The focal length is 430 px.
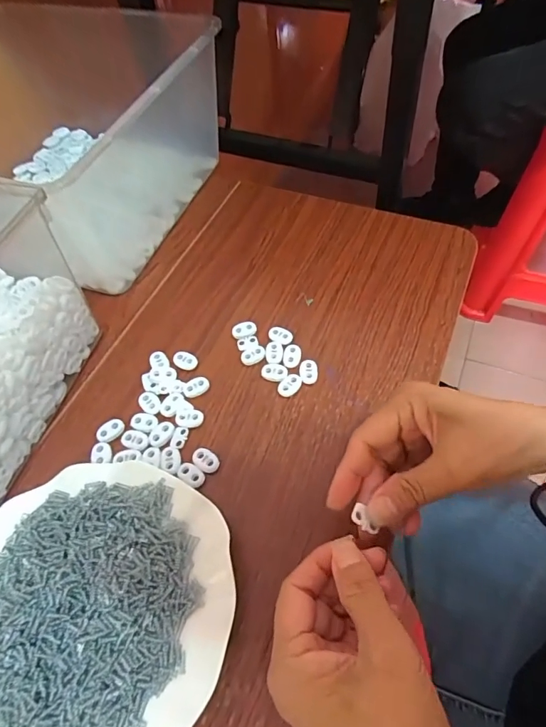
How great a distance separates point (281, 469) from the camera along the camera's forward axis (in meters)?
0.34

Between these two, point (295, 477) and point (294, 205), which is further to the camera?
point (294, 205)

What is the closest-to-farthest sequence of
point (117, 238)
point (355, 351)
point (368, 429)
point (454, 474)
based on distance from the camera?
point (454, 474) → point (368, 429) → point (355, 351) → point (117, 238)

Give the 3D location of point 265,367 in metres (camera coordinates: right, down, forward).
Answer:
(-0.006, 0.004, 0.379)

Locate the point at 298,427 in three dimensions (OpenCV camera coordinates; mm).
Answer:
(21, 53, 354)

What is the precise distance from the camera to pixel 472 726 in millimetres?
330

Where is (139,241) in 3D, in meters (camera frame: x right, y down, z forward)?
(-0.143, -0.132, 0.479)

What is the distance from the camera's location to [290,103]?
1.84 meters

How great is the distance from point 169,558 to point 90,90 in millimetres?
656

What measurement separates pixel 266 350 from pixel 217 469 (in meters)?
0.11

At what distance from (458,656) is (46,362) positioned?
43.5cm

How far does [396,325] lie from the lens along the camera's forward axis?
15.67 inches

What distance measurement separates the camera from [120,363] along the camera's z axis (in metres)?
0.41

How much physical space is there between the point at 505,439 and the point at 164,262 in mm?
372

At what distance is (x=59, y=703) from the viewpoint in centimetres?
25.5

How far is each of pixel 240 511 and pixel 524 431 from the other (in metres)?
0.20

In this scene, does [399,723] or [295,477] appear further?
[295,477]

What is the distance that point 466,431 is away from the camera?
0.786 feet

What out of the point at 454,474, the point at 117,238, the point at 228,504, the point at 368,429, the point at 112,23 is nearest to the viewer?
the point at 454,474

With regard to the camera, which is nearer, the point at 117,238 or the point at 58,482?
the point at 58,482

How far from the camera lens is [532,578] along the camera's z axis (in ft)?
1.21

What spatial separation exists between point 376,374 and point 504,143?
0.59 m

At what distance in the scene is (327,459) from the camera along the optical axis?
1.108 ft
